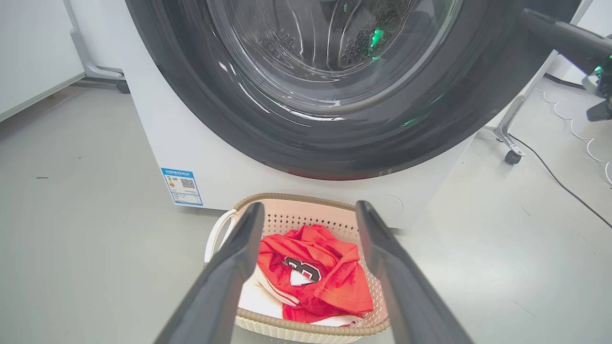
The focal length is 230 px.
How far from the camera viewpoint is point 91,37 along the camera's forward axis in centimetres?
74.0

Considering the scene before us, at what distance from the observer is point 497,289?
0.50 metres

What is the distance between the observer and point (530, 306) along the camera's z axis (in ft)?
1.58

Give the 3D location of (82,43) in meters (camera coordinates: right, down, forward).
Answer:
(-0.755, -0.474, 0.750)

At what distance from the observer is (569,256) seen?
23.41 inches

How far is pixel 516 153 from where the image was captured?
0.87 m

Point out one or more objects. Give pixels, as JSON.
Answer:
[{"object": "white washing machine", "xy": [158, 138]}]

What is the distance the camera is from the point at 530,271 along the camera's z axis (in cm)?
54.6

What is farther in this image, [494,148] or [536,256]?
[494,148]

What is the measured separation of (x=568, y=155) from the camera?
1.02m

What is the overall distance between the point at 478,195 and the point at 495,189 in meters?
0.09

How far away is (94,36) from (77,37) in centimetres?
5.5

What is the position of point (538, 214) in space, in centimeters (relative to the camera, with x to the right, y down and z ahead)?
(71.8, 9.8, 70.1)

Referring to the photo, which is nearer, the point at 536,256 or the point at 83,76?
the point at 536,256

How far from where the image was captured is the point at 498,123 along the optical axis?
0.96 metres

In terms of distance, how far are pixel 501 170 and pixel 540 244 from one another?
1.099ft

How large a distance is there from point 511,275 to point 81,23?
1.43m
